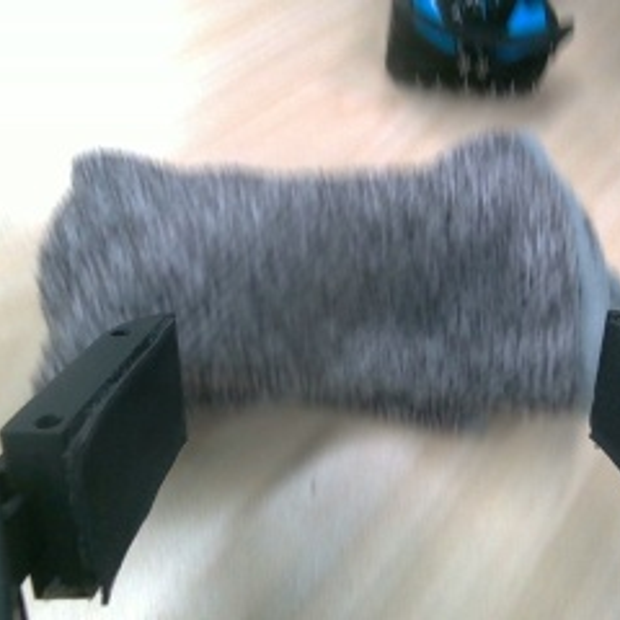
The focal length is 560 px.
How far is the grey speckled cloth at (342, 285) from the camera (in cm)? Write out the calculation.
Actual size ≈ 6.1 cm
Edges: (342, 174), (342, 404)
Apparent size = 404 − 174 = 230 px
Distance = focal length × actual size ÷ apparent size = 560 × 6.1 ÷ 230 = 14.9 cm
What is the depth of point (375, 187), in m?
0.142
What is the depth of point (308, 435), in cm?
15.1
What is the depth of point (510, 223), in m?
0.140
